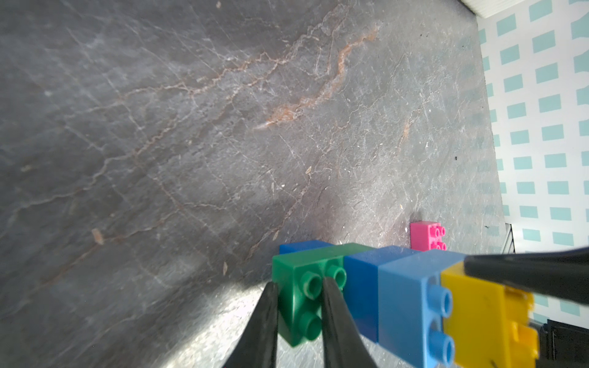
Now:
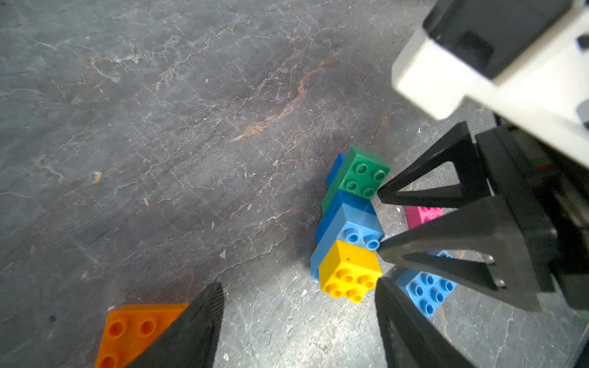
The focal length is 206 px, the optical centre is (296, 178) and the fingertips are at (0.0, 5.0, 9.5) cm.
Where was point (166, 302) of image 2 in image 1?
out of view
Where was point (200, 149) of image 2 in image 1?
[206, 136]
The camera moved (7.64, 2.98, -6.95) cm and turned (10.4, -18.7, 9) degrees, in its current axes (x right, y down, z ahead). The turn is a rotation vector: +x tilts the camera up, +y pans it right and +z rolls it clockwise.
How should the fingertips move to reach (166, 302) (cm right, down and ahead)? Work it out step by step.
Same point in image 1: out of view, so can't triangulate
Depth by eye ≈ 15.0 cm
Right of the camera ≈ -9.5 cm
Down from the camera ≈ 8.5 cm
From the fingertips = (right, down, depth) - fingertips = (-9.5, 8.5, 15.0) - (0.0, 5.0, 9.5) = (-9.5, 3.5, 5.5) cm
Between the fingers? no
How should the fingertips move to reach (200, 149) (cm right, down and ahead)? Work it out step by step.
Same point in image 1: (206, 136)
Lens distortion: small
Without the rotation = (206, 136) rotated by (-10.4, 18.7, -9) degrees = (277, 184)
Disparity in x = 277 - 200 = 77 px
Pixels from centre = 277 - 296 = -19 px
Depth = (focal length × move right - pixels from centre × move ahead) / disparity = (206 × 7.64 - (-19) × (-6.95)) / 77 = (1573.84 - 132.05) / 77 = 1441.79 / 77 = 18.7 cm
Right of the camera = (x - centre x) × depth / focal length = (200 - 296) × 18.7 / 206 = -8.7 cm
Down from the camera = (y - centre y) × depth / focal length = (149 - 178) × 18.7 / 206 = -2.6 cm
From the fingertips = (right, down, depth) - fingertips = (-8.7, -2.6, 18.7) - (0.0, 5.0, 9.5) = (-8.7, -7.6, 9.2) cm
Between the fingers? no
